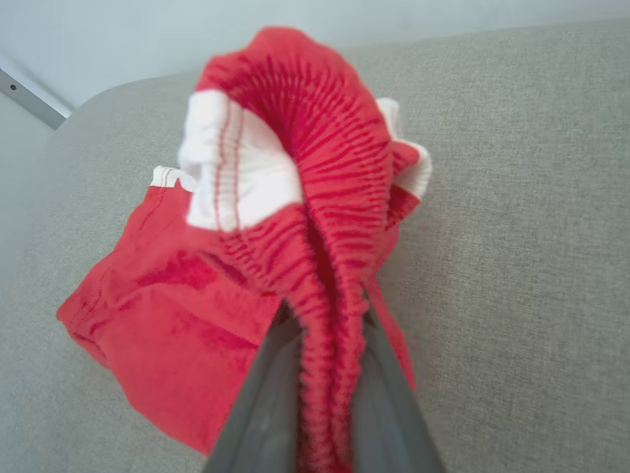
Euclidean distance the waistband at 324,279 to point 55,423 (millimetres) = 266
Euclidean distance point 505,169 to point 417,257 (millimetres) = 68
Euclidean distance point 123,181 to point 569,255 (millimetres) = 348
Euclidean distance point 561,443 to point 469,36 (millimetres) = 269
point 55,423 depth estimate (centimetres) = 23.4
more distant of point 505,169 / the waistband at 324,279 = point 505,169
